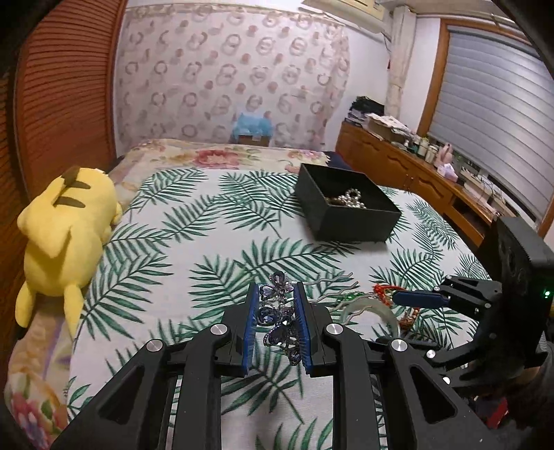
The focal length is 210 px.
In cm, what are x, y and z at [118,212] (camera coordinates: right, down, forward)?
(-50.2, -7.5, 53.6)

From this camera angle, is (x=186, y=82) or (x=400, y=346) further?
(x=186, y=82)

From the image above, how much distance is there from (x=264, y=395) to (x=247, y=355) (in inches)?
3.79

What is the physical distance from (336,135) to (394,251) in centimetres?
227.0

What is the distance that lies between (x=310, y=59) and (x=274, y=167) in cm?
142.4

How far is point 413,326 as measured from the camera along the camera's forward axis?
19.3 cm

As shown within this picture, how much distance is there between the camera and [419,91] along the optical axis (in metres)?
1.38

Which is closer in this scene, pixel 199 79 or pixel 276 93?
pixel 199 79

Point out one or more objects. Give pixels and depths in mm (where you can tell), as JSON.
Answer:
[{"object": "wooden dresser", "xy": [416, 173], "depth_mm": 1285}, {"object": "yellow plush toy", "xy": [66, 235]}, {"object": "black open box", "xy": [346, 204]}, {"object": "purple-jewelled hair comb", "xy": [279, 312], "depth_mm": 114}, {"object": "wooden louvered door", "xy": [62, 87]}]

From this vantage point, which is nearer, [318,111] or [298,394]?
[298,394]

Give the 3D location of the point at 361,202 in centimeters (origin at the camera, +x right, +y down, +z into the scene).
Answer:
(15.6, -6.1, 36.7)

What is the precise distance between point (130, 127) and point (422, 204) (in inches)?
92.13

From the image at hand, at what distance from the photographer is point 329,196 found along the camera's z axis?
1.227 feet

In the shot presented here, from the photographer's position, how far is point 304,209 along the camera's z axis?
0.32 metres

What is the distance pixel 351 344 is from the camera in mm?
68

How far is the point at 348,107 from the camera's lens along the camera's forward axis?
77.34 inches

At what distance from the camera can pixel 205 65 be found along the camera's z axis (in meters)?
1.40

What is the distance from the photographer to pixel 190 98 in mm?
1570
